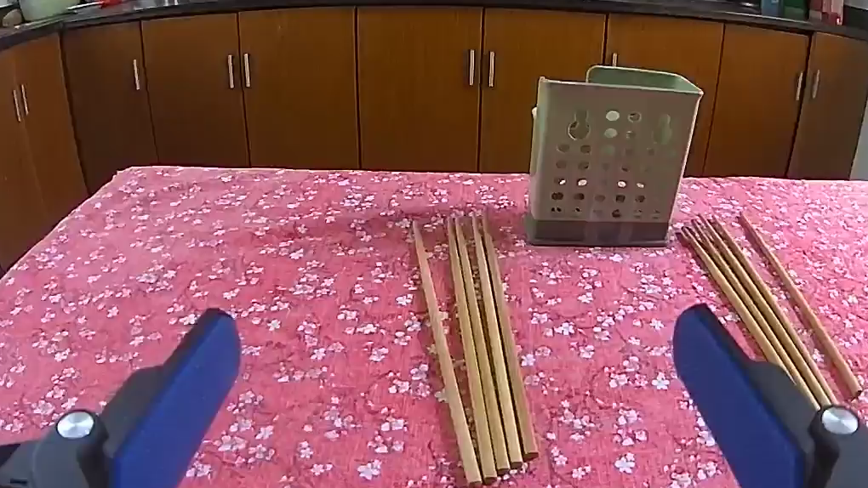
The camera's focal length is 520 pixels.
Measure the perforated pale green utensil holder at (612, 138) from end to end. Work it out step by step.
Physical span ≈ 15.4 cm
Edge pixels: (607, 245), (619, 67)
Span in pixels = sqrt((619 - 607)^2 + (245 - 67)^2) = 178 px
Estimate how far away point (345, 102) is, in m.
1.578
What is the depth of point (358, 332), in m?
0.323
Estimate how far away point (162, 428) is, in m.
0.071
